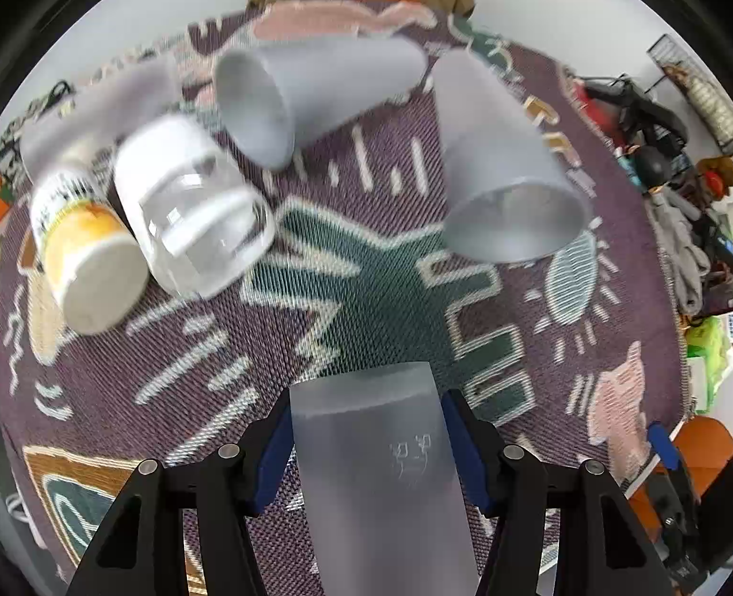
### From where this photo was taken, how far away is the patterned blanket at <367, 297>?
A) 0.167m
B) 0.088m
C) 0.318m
A

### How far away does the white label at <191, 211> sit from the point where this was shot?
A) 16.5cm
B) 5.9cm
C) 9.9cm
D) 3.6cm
C

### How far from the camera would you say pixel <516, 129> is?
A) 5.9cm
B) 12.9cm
B

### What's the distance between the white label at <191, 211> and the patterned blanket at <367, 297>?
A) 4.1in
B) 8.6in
A

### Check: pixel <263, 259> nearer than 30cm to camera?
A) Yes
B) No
A

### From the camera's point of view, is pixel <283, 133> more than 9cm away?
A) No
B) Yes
B

